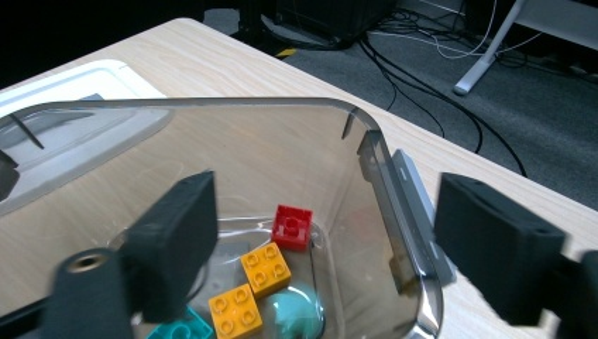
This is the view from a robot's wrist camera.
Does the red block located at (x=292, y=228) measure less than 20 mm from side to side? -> No.
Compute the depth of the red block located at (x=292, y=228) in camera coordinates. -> 269 mm.
